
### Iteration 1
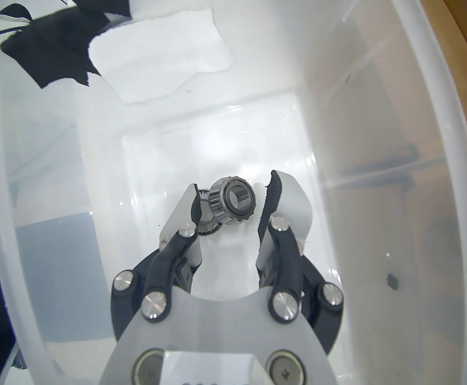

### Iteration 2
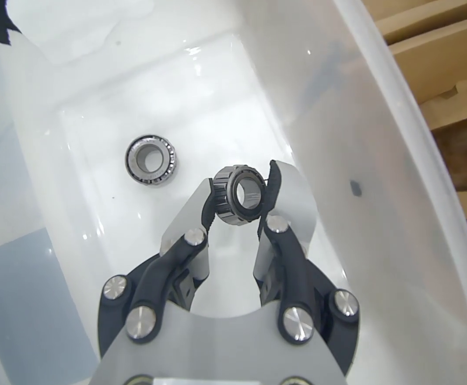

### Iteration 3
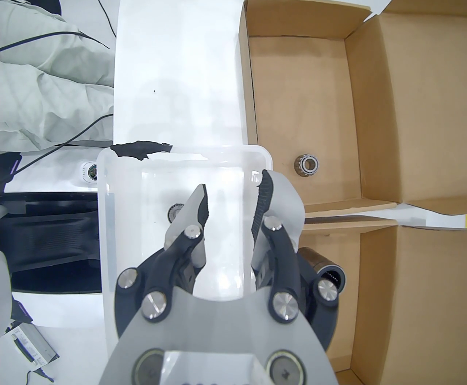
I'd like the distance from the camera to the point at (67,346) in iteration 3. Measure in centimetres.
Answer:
I'd say 81.7 cm.
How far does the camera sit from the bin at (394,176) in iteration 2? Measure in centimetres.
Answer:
Roughly 8.5 cm from the viewpoint.
